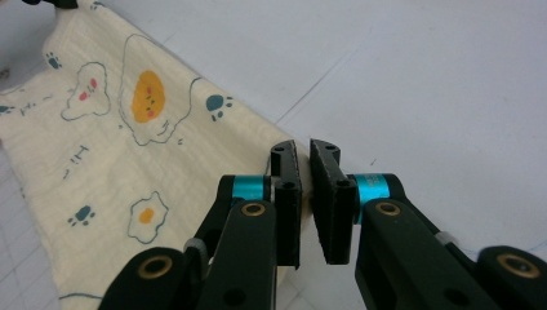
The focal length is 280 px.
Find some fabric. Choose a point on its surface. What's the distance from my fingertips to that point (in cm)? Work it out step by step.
Where the fingertips would meet: at (295, 171), depth ≈ 11.2 cm
Fabric: at (125, 134), depth ≈ 20.2 cm
Forward = object depth − fingertip depth = 20.2 − 11.2 = 9.0 cm
Right of the fingertips ≈ -11.5 cm
Down from the fingertips ≈ -2.1 cm
Distance = √(forward² + right² + down²) = √(9.0² + (-11.5)² + (-2.1)²) = 14.8 cm
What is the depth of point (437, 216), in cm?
12.6
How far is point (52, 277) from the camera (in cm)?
16.3
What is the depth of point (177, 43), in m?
0.236
